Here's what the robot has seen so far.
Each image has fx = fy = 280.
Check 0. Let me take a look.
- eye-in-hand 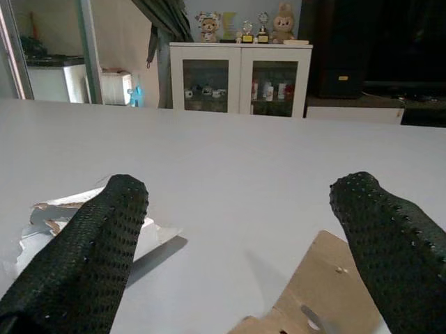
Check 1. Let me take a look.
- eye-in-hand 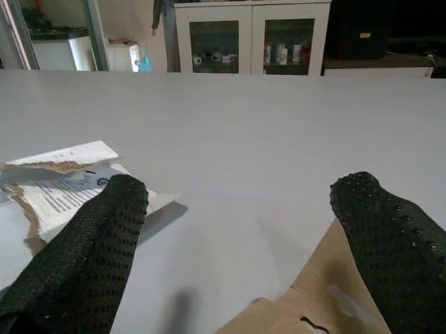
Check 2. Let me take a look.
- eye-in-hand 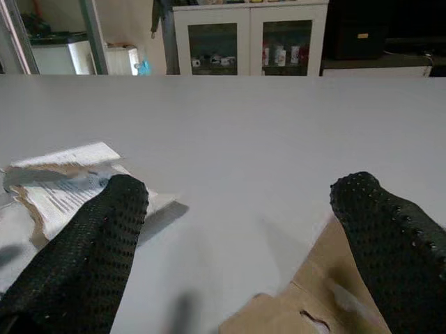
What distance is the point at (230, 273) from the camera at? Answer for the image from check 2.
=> I'd estimate 17.1 cm.
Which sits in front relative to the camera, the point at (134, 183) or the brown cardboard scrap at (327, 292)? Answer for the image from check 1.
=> It looks like the point at (134, 183) is nearer.
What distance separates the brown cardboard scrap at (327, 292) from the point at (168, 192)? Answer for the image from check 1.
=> Roughly 15.1 cm in a straight line.
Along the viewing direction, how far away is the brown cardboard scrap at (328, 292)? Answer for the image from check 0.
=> Estimated at 18.3 cm.
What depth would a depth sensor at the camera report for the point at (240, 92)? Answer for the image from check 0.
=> 134.0 cm.
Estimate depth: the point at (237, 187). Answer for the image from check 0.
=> I'd say 36.4 cm.
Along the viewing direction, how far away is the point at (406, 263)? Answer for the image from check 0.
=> It's about 6.6 cm away.
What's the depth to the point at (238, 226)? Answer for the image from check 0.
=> Somewhere near 28.8 cm.
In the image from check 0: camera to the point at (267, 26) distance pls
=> Roughly 144.6 cm from the viewpoint.
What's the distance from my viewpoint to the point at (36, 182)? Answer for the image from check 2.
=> I'd estimate 19.1 cm.
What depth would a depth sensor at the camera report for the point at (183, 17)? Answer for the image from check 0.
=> Close to 144.3 cm.
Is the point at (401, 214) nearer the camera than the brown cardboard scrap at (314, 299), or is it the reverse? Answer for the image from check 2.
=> Going with the point at (401, 214).
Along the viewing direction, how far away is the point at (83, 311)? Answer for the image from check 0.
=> Approximately 6.2 cm.
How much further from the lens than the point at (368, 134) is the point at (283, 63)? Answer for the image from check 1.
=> 92.4 cm more distance.
